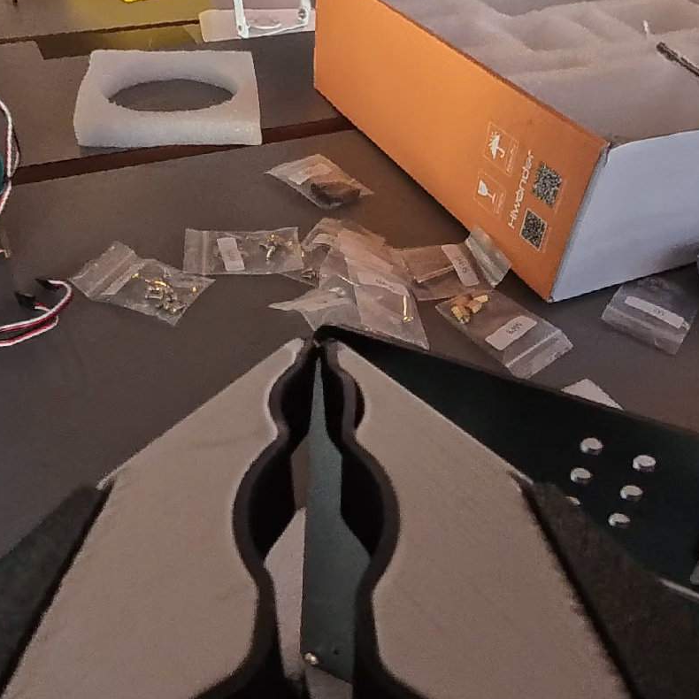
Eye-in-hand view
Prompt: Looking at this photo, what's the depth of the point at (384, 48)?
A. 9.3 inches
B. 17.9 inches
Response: B

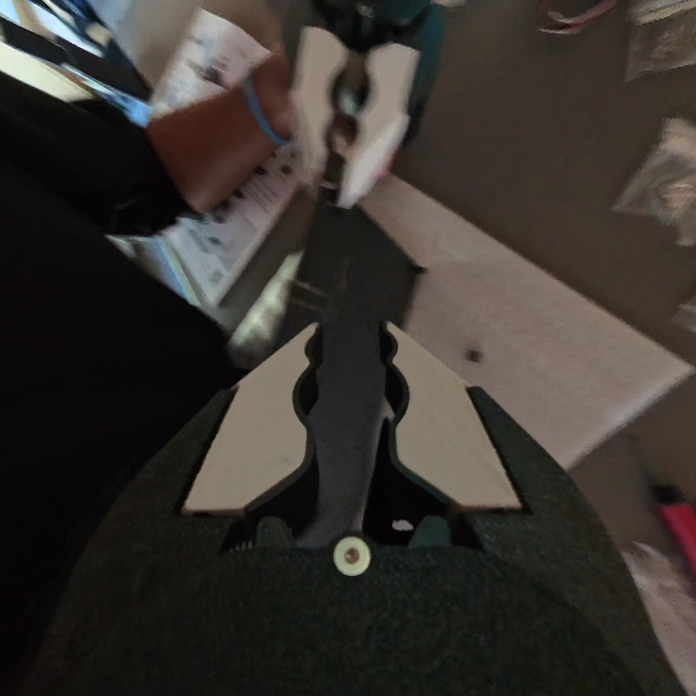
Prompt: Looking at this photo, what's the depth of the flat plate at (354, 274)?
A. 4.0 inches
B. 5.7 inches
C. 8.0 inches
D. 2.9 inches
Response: C

